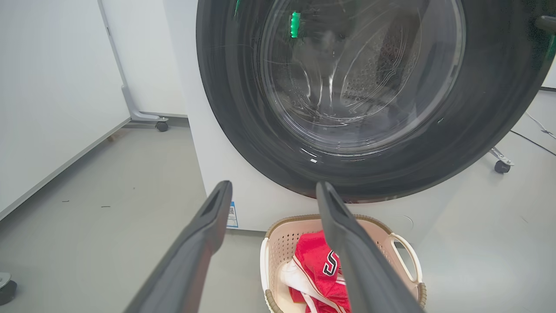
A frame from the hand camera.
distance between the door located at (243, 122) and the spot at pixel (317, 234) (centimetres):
26
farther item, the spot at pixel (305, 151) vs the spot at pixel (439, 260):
spot at pixel (439, 260)
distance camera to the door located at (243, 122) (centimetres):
39
